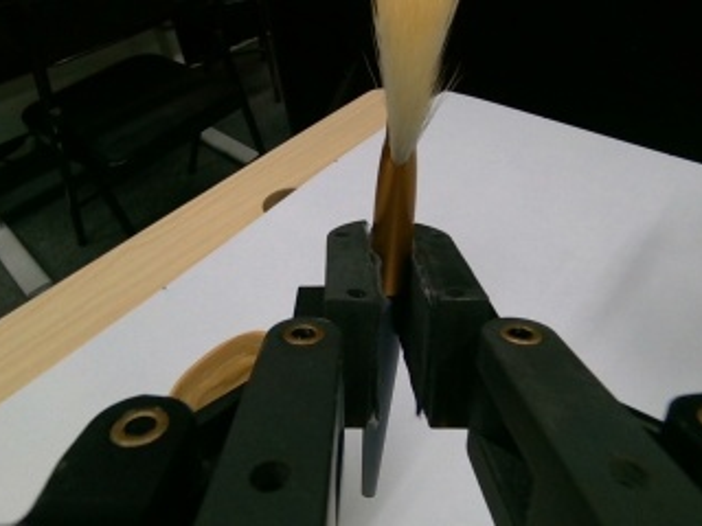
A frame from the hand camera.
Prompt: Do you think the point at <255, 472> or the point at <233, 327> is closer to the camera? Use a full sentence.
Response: Of the two, the point at <255, 472> and the point at <233, 327>, the one nearest the camera is the point at <255, 472>.

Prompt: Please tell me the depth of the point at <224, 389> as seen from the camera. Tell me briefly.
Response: The point at <224, 389> is at a depth of 24.3 cm.

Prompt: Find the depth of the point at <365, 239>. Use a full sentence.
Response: Looking through the camera, the point at <365, 239> is about 10.3 cm away.

